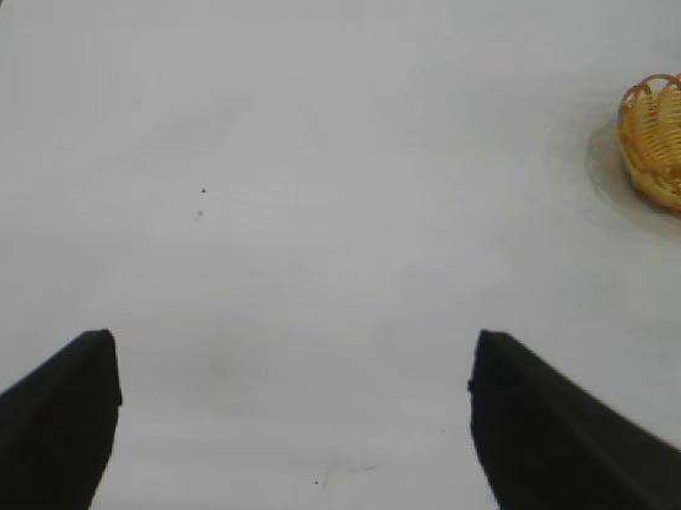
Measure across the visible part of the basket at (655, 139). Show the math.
Real size: about 8.1 cm
Edges: (647, 77), (647, 200)
Size in pixels = 200 - 77 = 123 px
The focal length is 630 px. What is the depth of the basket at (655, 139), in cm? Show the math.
Distance = focal length * real size / size in pixels = 630 * 8.1 / 123 = 41.5 cm
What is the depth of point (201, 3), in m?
0.539
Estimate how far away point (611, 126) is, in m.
0.465
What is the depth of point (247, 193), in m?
0.418
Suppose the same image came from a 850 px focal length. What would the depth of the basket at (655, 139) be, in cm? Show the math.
Distance = focal length * real size / size in pixels = 850 * 8.1 / 123 = 56.0 cm
